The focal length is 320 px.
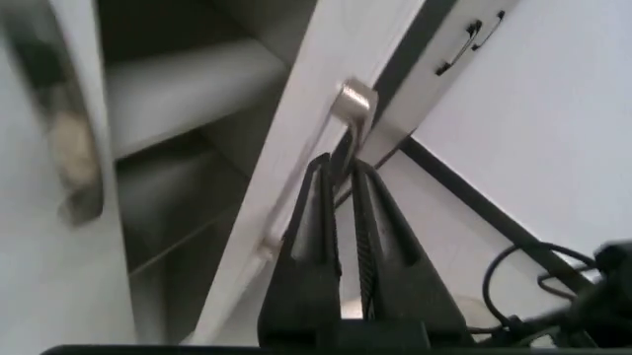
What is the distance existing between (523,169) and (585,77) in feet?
1.132

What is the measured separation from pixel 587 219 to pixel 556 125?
0.318m

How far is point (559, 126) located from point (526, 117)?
0.328ft

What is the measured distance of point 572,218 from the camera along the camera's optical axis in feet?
3.310

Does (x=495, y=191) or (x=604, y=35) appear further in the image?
(x=495, y=191)

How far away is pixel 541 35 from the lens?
3.180ft

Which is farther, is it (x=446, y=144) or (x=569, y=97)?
(x=446, y=144)

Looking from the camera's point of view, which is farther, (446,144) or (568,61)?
(446,144)

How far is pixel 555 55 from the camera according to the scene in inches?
38.33

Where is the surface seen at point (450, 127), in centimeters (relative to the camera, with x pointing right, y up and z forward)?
(52.8, 21.0, 121.7)

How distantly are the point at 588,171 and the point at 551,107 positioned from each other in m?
0.248

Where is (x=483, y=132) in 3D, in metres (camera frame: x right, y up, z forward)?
(0.638, 0.187, 1.187)

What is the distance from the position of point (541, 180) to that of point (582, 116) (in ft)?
0.782

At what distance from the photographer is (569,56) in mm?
957

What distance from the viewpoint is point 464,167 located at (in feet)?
4.055

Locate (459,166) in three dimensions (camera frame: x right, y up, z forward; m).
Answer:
(0.573, 0.064, 1.242)

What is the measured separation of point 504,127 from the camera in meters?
1.140

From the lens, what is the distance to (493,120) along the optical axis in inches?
45.29

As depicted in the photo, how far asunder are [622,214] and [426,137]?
66.1 centimetres

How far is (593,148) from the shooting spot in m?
1.022

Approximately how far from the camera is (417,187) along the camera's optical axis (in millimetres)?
1160
